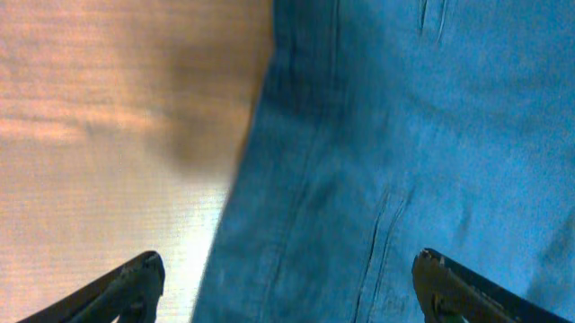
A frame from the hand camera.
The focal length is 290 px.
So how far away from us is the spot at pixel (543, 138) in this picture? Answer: 19.9 centimetres.
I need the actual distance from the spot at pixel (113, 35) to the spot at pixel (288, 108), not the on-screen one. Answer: 11.3 centimetres.
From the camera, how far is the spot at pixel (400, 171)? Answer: 19.2 centimetres.
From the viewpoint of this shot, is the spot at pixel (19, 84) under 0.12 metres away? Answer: No.
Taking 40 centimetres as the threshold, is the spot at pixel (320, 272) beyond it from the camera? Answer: No.
